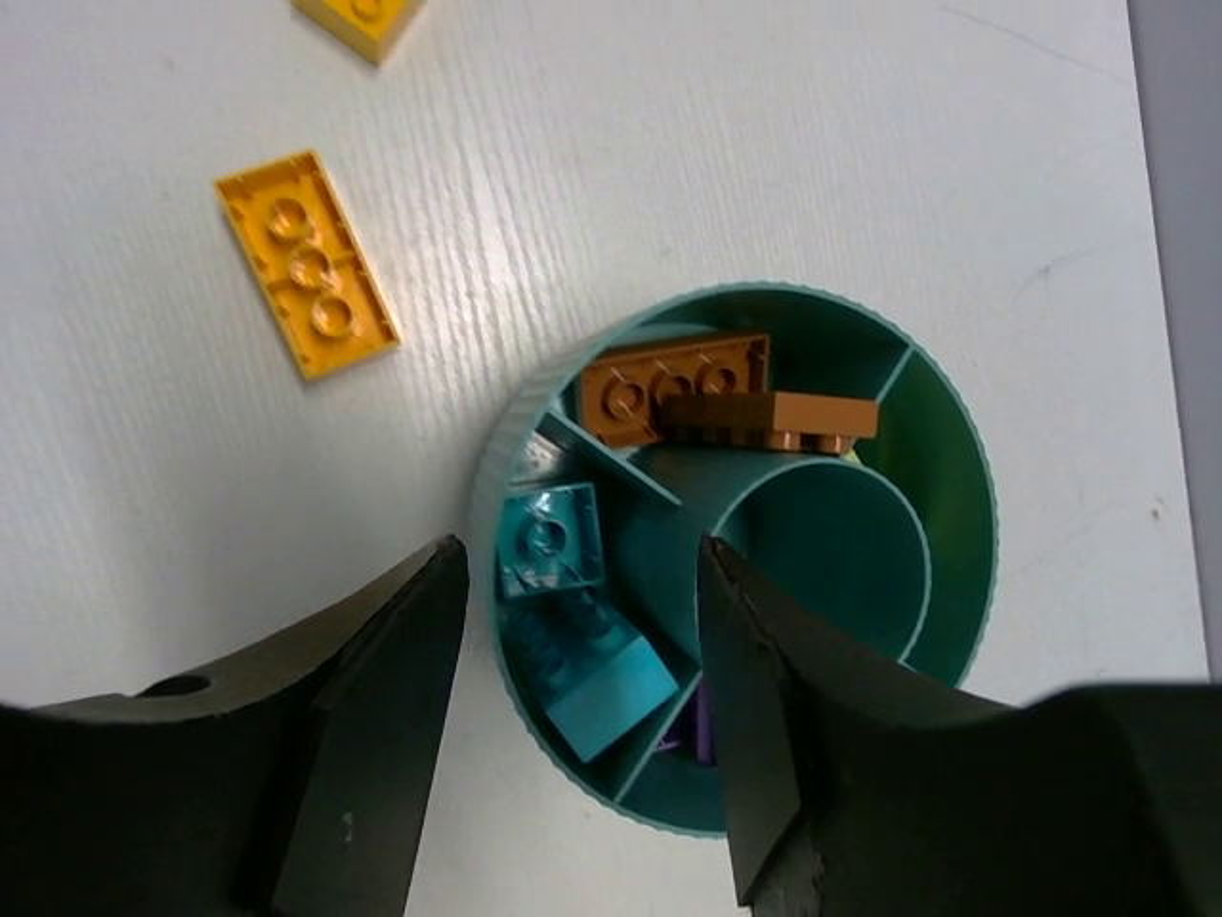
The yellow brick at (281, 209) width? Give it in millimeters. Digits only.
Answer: 32
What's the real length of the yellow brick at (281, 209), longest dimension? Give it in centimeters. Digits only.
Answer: 6.3
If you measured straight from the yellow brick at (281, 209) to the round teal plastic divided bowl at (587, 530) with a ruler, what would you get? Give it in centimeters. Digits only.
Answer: 13.8
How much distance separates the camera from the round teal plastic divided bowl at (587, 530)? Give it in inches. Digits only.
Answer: 9.1
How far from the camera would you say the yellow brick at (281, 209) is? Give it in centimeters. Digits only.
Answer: 23.1
